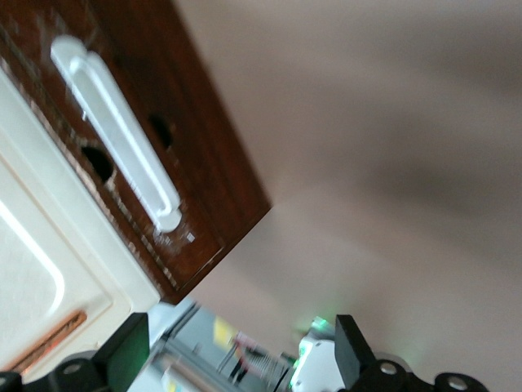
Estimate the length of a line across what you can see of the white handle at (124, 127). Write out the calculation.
True size ≈ 3.8 cm
Opposite edges: (103, 141), (136, 120)
Size in pixels = √((136 - 103)² + (141 - 120)²) = 39 px
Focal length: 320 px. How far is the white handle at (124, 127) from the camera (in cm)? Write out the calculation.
Distance = focal length · true size / size in pixels = 320 · 3.8 / 39 = 31.2 cm
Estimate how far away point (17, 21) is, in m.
0.265
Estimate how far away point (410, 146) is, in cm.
33.1
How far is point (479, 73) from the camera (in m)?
0.265
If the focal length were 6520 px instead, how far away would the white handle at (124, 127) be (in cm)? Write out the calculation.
Distance = focal length · true size / size in pixels = 6520 · 3.8 / 39 = 635.3 cm
